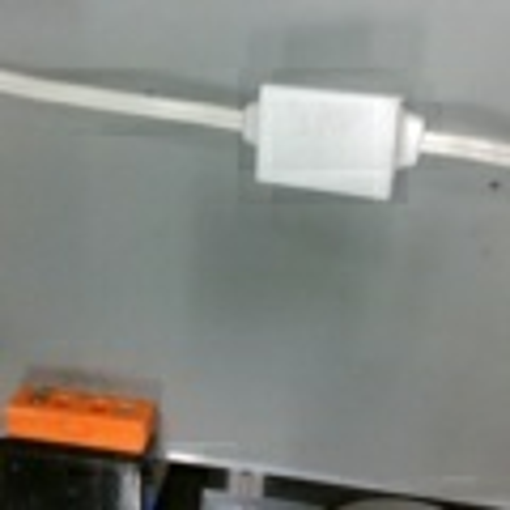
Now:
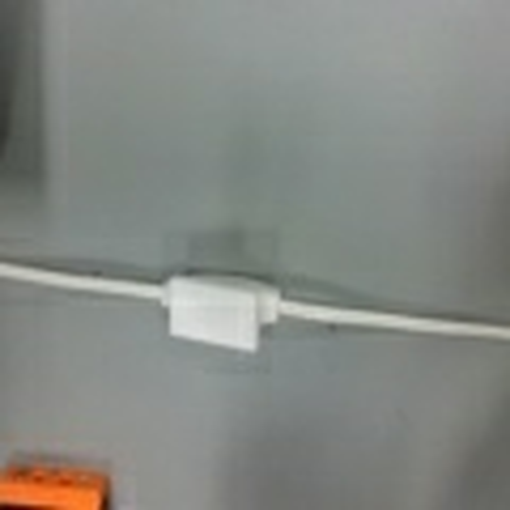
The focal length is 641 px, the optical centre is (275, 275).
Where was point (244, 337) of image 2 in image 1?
[372, 178]
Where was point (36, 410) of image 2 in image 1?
[59, 307]
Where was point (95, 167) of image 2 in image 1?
out of view
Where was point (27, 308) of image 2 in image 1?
[47, 151]
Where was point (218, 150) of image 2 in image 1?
out of view
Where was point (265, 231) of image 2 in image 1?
[406, 18]
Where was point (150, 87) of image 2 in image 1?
out of view
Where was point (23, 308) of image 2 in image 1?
[41, 151]
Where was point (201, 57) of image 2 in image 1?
out of view
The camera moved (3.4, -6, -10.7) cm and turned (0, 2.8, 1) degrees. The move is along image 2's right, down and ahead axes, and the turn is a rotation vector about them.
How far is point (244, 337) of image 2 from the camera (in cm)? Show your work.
Match in image 1: (372, 178)
Lens distortion: small
With the camera's turn undone = (372, 178) rotated by (0, -2.8, -1) degrees = (338, 177)
Disparity in y = 177 - 337 = -160 px
Pixels from centre = 177 - 275 = -98 px
Depth = (focal length · move down - pixels from centre · move ahead) / disparity = (641 · (-6) - (-98) · (-10.7)) / (-160) = (-3846 - 1048.6) / (-160) = -4894.6 / (-160) = 30.6 cm
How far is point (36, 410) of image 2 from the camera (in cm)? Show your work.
Match in image 1: (59, 307)
Lens distortion: small
With the camera's turn undone = (59, 307) rotated by (0, -2.8, -1) degrees = (24, 312)
Disparity in y = 312 - 410 = -98 px
Pixels from centre = 312 - 275 = 37 px
Depth = (focal length · move down - pixels from centre · move ahead) / disparity = (641 · (-6) - 37 · (-10.7)) / (-98) = (-3846 - (-395.9)) / (-98) = -3450.1 / (-98) = 35.2 cm
